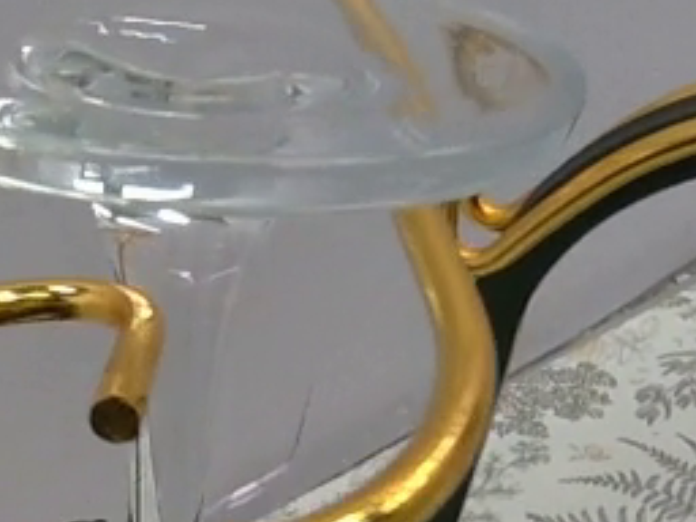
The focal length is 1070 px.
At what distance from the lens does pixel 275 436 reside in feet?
1.527

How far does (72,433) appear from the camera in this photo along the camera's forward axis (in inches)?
14.90

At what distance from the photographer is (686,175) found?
0.542 ft

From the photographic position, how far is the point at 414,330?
504mm

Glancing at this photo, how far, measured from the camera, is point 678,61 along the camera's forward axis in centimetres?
55.8

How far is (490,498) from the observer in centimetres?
47.4

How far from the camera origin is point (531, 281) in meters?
0.181

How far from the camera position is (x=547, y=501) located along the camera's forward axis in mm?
476

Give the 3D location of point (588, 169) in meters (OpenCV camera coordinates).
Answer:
(0.036, -0.013, 0.173)

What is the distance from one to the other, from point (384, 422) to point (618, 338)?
14.6 centimetres

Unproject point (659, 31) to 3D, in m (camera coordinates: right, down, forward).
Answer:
(0.139, -0.102, 0.535)

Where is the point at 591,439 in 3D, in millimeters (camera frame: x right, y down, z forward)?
(112, 84, 512)

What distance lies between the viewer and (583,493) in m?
0.481

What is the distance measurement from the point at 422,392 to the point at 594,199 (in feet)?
1.182
